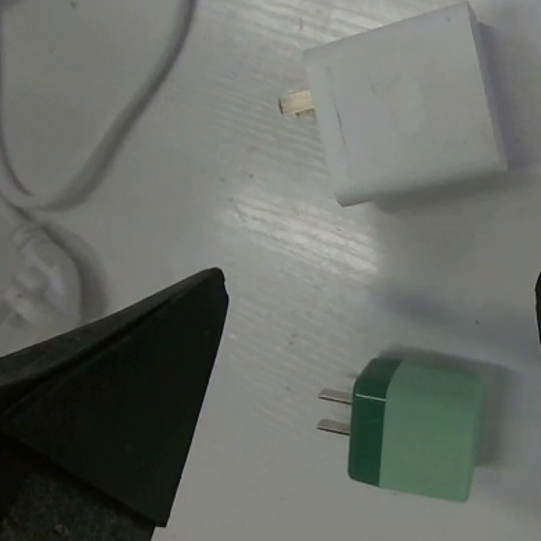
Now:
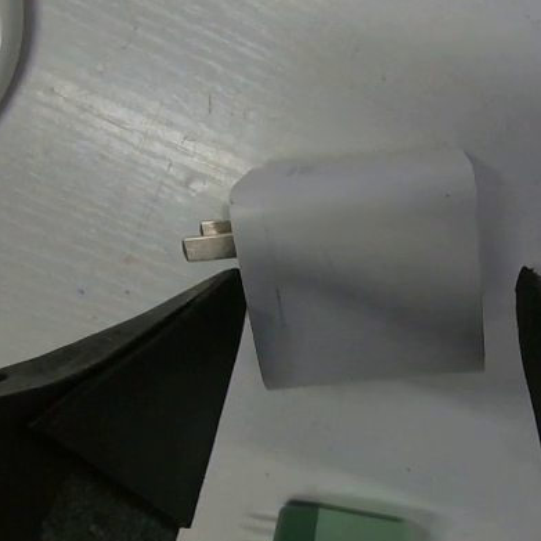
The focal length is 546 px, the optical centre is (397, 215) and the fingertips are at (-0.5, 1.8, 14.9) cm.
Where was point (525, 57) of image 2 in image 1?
out of view
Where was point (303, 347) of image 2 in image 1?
[359, 160]
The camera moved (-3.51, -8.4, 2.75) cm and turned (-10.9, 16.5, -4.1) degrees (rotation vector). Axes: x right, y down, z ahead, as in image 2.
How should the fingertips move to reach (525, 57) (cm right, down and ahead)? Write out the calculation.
In image 1: out of view, so can't triangulate
Depth: about 14.0 cm
Right of the camera = (x - centre x) * depth / focal length = (525 - 397) * 14.0 / 546 = 3.3 cm
Down from the camera = (y - centre y) * depth / focal length = (57 - 215) * 14.0 / 546 = -4.1 cm
From the fingertips = (right, down, depth) - fingertips = (3.3, -4.1, 14.0) - (-0.5, 1.8, 14.9) = (3.8, -5.9, -0.9) cm
Between the fingers? no
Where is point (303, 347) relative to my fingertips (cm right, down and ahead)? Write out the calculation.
In image 1: (359, 160)
Lens distortion: small
With the camera's turn undone = (359, 160) rotated by (10.9, -16.5, 4.1) degrees = (196, 35)
Shift in y = 35 - 347 = -312 px
Pixels from centre = 35 - 215 = -180 px
Depth = (focal length * move down - pixels from centre * move ahead) / shift = (546 * (-8.4) - (-180) * 2.75) / (-312) = (-4586.4 - (-495)) / (-312) = -4091.4 / (-312) = 13.1 cm
Right of the camera = (x - centre x) * depth / focal length = (303 - 397) * 13.1 / 546 = -2.3 cm
Down from the camera = (y - centre y) * depth / focal length = (347 - 215) * 13.1 / 546 = 3.2 cm
From the fingertips = (right, down, depth) - fingertips = (-2.3, 3.2, 13.1) - (-0.5, 1.8, 14.9) = (-1.8, 1.4, -1.8) cm
Between the fingers? yes
